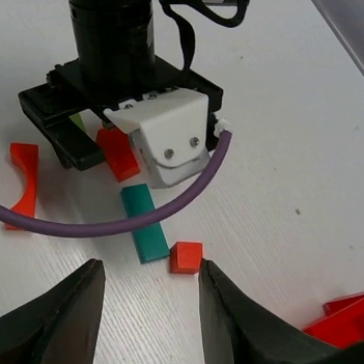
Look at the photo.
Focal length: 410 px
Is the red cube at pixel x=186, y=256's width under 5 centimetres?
Yes.
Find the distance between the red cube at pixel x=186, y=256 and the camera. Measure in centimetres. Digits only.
37.2
